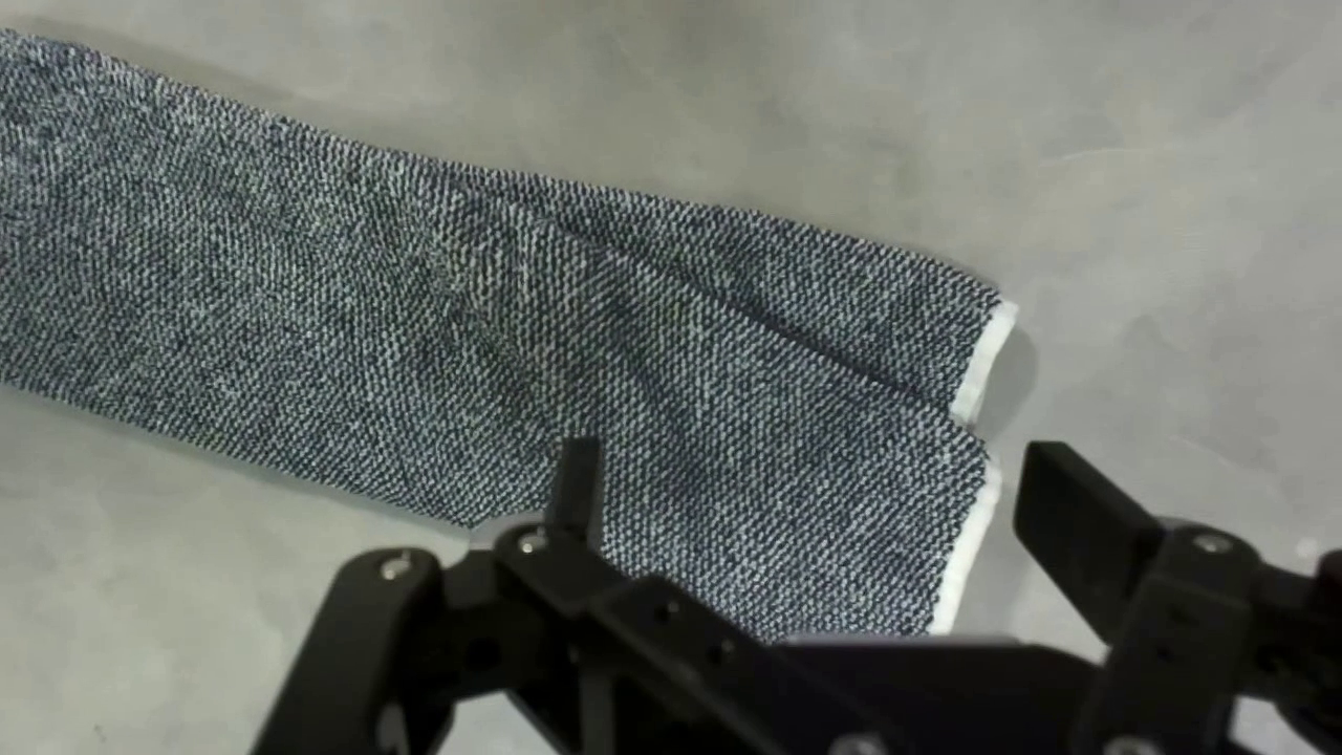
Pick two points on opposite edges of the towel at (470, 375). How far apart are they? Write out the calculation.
Actual size ≈ 13.7 cm
Edge pixels: (434, 516), (522, 173)
Apparent size = √((522 − 434)² + (516 − 173)²) = 354 px
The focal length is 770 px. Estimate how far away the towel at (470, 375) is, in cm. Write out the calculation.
Distance = focal length × actual size ÷ apparent size = 770 × 13.7 ÷ 354 = 29.8 cm
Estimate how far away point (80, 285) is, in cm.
28.8
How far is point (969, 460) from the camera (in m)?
0.27
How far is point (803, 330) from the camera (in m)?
0.29
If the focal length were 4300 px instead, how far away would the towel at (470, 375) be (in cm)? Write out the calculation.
Distance = focal length × actual size ÷ apparent size = 4300 × 13.7 ÷ 354 = 166.4 cm
